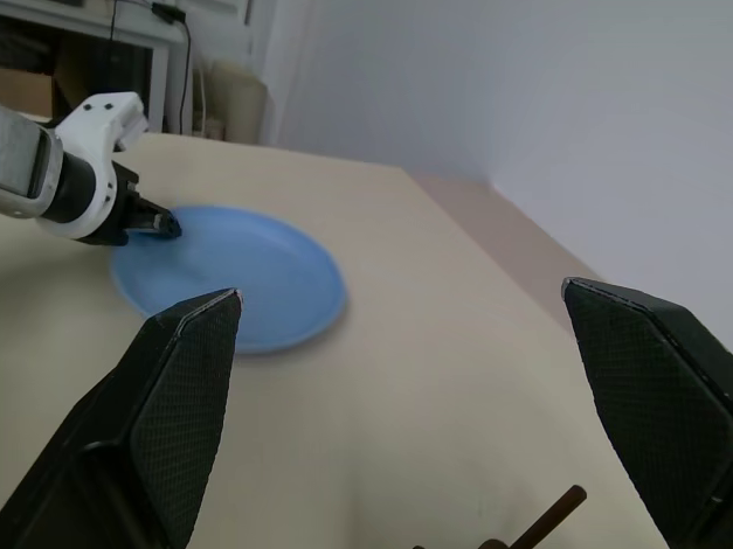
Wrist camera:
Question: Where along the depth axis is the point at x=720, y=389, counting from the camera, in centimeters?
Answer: 6.2cm

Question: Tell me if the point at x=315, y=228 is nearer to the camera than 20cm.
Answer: no

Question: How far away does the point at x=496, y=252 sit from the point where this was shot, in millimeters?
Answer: 642mm

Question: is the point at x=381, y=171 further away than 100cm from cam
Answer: no

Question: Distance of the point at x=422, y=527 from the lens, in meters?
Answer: 0.275m

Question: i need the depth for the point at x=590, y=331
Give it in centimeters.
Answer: 9.2cm

